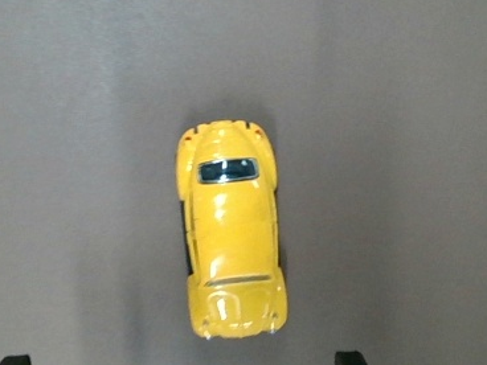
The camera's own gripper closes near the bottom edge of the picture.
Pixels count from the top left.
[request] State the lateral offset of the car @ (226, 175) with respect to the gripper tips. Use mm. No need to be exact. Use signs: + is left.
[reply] -15
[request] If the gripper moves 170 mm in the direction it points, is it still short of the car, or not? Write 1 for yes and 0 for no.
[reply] 0
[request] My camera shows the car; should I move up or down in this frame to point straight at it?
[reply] up
